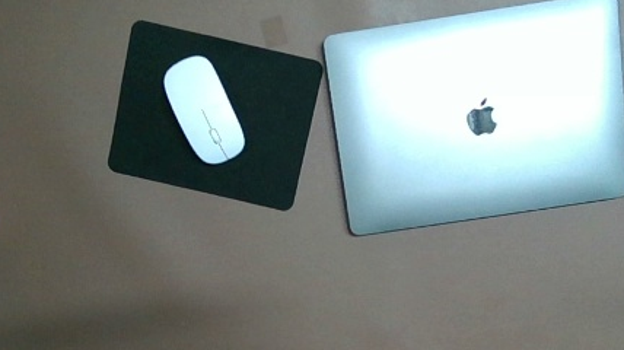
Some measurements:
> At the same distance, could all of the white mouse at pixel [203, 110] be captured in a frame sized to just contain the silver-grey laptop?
yes
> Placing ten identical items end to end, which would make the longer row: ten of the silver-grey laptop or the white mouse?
the silver-grey laptop
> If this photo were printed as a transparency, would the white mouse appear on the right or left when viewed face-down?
right
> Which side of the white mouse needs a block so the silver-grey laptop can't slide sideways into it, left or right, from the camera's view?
right
